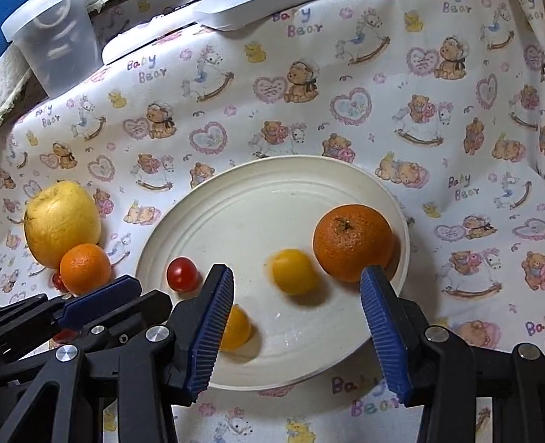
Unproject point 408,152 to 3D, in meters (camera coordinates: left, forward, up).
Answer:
(-0.118, 0.258, 0.059)

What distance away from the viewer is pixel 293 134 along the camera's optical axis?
0.923ft

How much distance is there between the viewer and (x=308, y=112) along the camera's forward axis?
0.874 feet

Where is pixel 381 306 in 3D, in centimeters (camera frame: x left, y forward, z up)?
(-3.2, 9.1, -2.6)

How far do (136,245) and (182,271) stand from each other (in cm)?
9.7

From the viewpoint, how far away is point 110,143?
29.0 centimetres

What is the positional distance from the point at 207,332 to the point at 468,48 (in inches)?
10.84

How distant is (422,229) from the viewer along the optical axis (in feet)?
0.802

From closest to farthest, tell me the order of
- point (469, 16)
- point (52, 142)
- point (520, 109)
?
1. point (469, 16)
2. point (520, 109)
3. point (52, 142)

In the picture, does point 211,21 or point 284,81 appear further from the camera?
point 284,81

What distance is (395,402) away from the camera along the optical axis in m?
0.144

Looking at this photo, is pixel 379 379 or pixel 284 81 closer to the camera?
pixel 379 379

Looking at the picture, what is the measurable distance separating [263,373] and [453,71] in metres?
0.266

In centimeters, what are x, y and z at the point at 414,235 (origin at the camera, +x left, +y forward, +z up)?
(-11.2, 23.9, -1.3)

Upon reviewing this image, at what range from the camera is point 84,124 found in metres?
0.270

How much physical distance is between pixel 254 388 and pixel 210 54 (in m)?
0.235

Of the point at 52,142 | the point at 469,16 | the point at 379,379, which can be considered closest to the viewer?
the point at 379,379

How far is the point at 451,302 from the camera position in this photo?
18.2 centimetres

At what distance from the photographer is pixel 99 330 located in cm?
13.0

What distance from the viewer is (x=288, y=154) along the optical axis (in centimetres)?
29.5

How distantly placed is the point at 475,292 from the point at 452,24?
0.209 meters

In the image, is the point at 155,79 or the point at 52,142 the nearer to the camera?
the point at 155,79

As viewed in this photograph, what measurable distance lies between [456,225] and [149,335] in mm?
249
